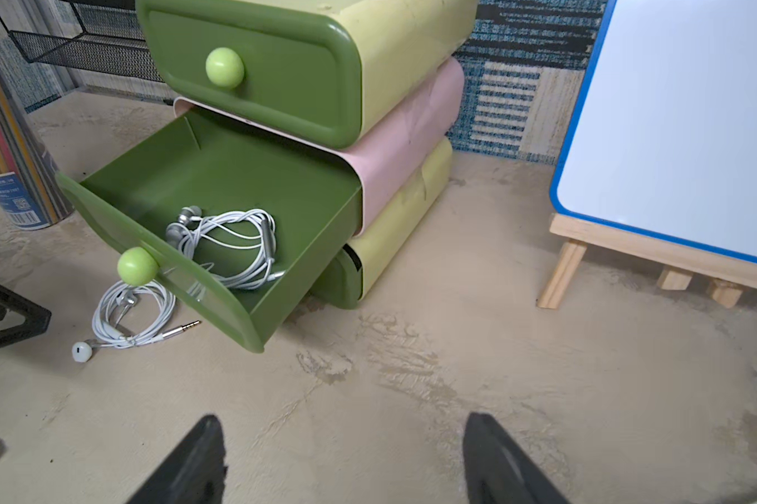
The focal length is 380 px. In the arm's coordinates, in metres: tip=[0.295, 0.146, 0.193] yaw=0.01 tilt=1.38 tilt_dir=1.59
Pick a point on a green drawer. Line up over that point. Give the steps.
Green drawer: pixel (222, 164)
Spot straight below the gripper: below the image
Gap right in the image ≈ -0.127 m
Gap up in the image ≈ 0.279 m
Image right, in the arm's axes = (cos(yaw), sin(yaw)) = (cos(0.01), sin(0.01)) = (1.000, 0.010)
Image up, in the arm's axes = (-sin(yaw), cos(yaw)) = (-0.010, 1.000)
Move = gap right × image right + gap up × image up = -0.127 × (1.000, 0.010) + 0.279 × (-0.010, 1.000) = (-0.130, 0.278) m
Goal = tip + move = (0.295, 0.146) + (-0.130, 0.278) = (0.165, 0.424) m
Length of the move = √((-0.130)² + 0.278²) = 0.307 m
Already lined up (within 0.02 m)? 0.307 ≥ 0.02, so no
